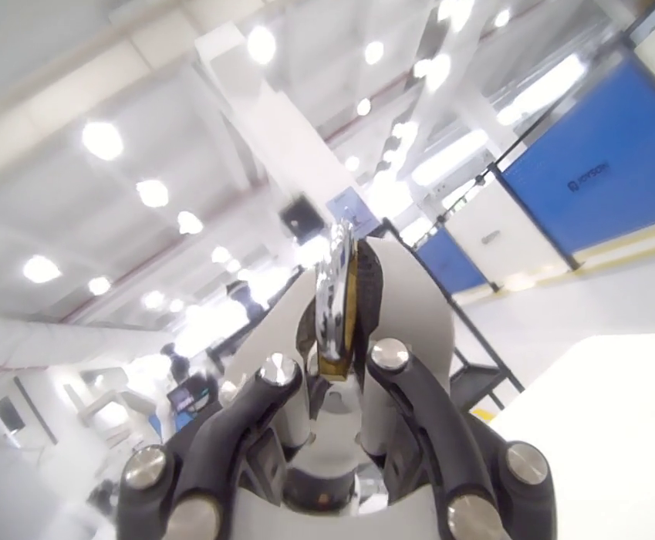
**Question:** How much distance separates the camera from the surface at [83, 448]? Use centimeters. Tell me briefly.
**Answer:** The surface at [83, 448] has a depth from the camera of 490.2cm.

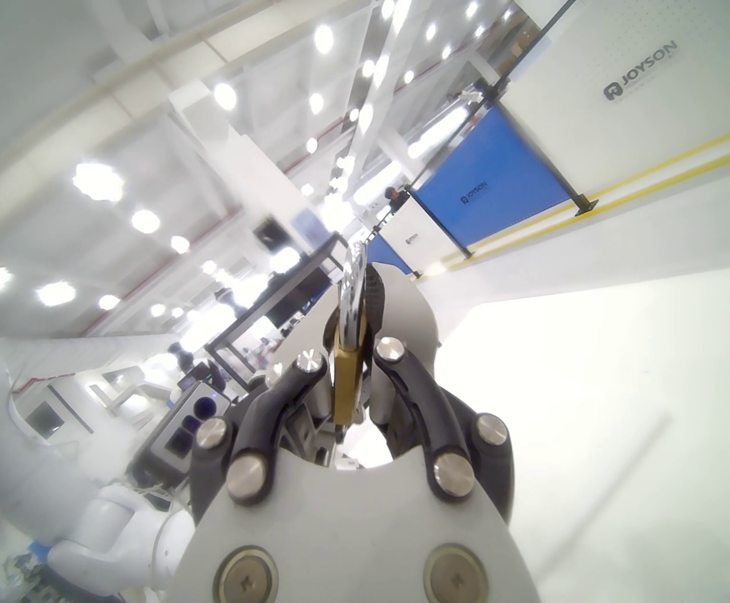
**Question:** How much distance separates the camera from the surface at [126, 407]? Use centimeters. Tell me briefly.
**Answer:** The surface at [126, 407] has a depth from the camera of 466.6cm.

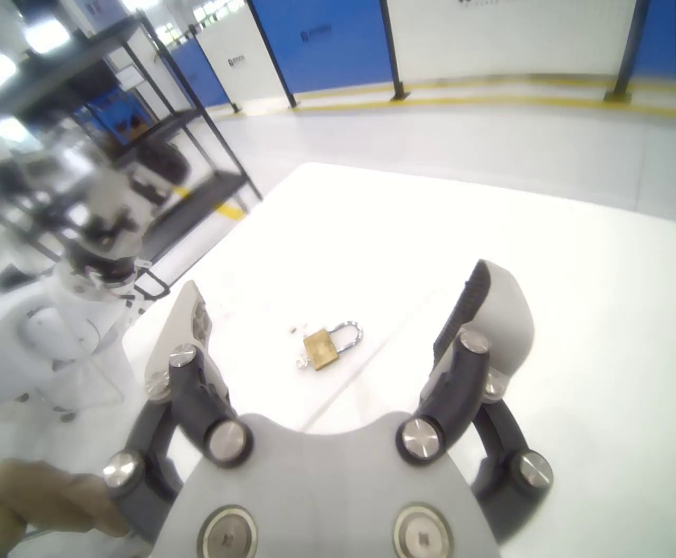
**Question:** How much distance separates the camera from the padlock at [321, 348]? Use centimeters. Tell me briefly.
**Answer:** The padlock at [321, 348] has a depth from the camera of 32.5cm.

